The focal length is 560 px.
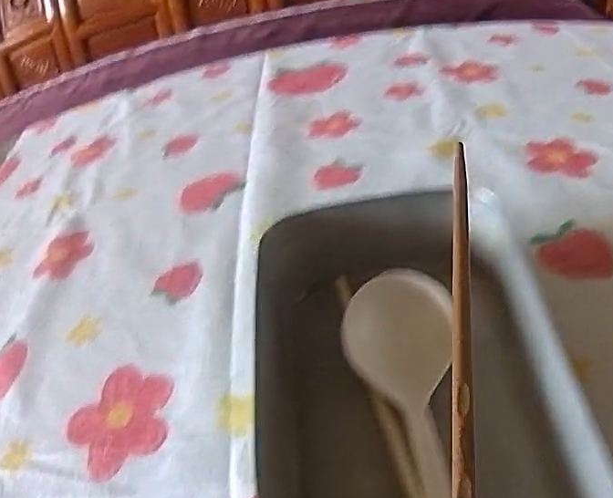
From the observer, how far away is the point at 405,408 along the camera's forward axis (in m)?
0.239

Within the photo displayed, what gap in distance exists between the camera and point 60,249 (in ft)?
1.407

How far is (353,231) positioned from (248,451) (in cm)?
12.4

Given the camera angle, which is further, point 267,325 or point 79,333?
point 79,333

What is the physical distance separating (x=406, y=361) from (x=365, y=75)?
1.220ft

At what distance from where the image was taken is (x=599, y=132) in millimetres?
406

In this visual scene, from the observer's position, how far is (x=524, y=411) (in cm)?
23.6

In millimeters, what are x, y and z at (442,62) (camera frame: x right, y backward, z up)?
(126, -541, 194)

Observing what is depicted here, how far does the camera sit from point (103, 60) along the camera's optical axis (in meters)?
1.220

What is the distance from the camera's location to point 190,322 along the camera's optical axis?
0.328m

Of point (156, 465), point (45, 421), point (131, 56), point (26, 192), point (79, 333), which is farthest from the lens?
point (131, 56)

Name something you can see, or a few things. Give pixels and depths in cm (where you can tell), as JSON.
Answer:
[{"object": "dark brown chopstick", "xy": [460, 329]}, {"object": "pale chopstick", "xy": [341, 290]}, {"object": "white spoon", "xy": [399, 329], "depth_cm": 25.8}, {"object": "grey metal tray", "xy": [285, 329]}]

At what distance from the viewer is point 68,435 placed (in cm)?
28.8

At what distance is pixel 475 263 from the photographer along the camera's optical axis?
307 mm

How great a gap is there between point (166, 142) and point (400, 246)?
30.4 cm

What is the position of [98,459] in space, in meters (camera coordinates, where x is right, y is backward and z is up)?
(-0.116, -0.271, -0.102)

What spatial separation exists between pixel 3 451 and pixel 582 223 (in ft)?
1.272

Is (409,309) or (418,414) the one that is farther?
(409,309)
